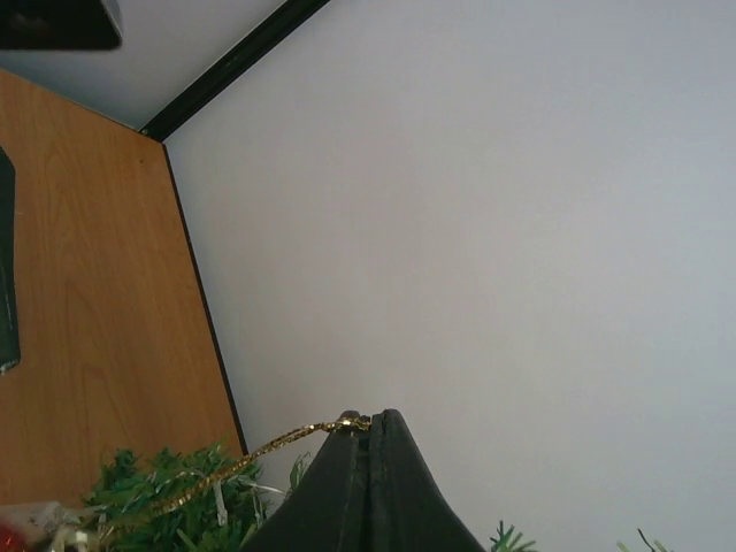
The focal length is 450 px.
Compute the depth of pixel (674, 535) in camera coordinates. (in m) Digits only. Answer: 0.438
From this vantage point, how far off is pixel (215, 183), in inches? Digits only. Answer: 30.4
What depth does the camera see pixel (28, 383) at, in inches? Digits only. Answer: 17.6
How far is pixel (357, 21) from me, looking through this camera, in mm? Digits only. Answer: 679
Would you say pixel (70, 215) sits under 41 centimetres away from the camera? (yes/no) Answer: no
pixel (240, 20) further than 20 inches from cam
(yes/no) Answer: yes
